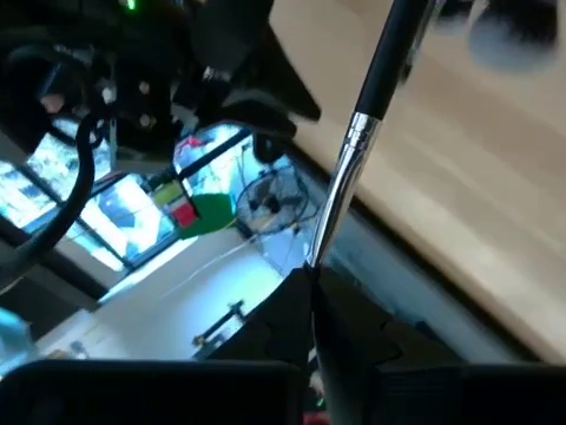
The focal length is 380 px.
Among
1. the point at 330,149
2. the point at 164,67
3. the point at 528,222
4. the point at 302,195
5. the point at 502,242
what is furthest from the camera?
the point at 302,195

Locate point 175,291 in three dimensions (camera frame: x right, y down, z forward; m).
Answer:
(-1.313, 0.953, 4.612)

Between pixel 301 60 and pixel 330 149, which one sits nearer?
pixel 301 60

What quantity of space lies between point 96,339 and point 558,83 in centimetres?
483.0

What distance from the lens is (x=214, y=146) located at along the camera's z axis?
3.291 meters

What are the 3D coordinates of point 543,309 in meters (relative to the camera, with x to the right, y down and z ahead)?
(0.240, 0.090, 0.353)

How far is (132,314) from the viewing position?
14.583ft

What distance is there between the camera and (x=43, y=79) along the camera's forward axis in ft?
0.659

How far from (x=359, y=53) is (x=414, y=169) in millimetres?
123

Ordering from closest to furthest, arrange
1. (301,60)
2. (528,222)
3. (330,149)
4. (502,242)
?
1. (528,222)
2. (502,242)
3. (301,60)
4. (330,149)

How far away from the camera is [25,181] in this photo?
3.326 meters

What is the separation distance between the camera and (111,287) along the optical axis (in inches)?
180.96

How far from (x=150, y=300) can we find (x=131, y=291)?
0.276m

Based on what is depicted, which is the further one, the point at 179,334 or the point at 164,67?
the point at 179,334

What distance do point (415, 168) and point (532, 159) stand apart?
0.118 metres

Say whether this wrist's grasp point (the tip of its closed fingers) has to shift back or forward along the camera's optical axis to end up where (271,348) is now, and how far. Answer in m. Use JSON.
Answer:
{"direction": "back", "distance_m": 0.049}

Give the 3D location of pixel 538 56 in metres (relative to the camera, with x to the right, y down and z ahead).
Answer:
(0.149, -0.092, 0.225)

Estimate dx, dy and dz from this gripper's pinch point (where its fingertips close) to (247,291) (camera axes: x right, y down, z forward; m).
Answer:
(-0.448, 0.934, 4.529)

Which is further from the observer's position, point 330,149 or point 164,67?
point 330,149

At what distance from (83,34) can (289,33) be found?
26.6 cm

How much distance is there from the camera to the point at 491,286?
1.294 feet

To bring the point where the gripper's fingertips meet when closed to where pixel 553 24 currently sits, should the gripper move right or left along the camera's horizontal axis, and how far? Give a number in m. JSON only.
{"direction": "right", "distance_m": 0.139}

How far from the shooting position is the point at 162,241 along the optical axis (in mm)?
4699

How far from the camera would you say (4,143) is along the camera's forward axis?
0.187 metres

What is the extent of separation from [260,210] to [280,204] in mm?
159

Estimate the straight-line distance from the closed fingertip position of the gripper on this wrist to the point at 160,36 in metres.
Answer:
0.170

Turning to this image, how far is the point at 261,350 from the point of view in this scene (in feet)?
0.198
